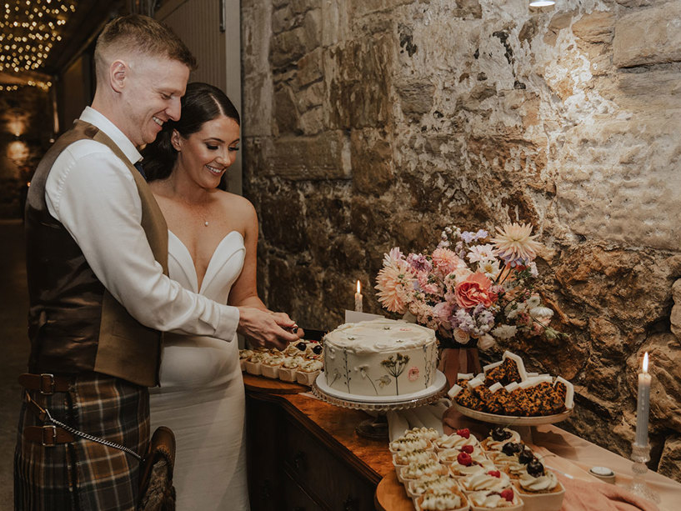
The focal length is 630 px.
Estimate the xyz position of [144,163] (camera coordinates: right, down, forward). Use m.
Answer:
(-0.82, -0.38, 2.68)

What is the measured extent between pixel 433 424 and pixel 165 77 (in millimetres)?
1317

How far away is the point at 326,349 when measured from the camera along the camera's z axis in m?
1.94

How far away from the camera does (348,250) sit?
3.27 meters

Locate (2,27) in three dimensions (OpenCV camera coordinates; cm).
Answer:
(-627, -424, 1193)

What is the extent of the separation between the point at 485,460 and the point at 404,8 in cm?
193

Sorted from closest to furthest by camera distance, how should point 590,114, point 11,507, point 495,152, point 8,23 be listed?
point 590,114 < point 495,152 < point 11,507 < point 8,23

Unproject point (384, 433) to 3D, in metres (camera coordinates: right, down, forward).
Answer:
(0.13, 0.53, 1.88)

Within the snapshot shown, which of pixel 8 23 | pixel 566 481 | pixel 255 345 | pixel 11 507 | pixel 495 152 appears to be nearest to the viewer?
pixel 566 481

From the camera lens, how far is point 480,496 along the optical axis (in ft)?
4.56

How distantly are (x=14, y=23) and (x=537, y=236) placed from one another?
12.4 metres

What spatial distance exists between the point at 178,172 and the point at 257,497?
140 cm

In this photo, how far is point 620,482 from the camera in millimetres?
1600

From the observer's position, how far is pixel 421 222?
2715 millimetres

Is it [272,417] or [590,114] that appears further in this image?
[272,417]

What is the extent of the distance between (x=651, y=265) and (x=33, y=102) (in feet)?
71.2

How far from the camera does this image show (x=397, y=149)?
282cm

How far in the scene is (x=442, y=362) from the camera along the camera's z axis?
2.10m

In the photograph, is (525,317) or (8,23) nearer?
(525,317)

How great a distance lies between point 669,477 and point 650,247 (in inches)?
25.0

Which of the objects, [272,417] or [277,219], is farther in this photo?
[277,219]

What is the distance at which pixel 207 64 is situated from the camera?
4.62 m

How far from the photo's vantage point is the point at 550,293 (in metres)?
2.10
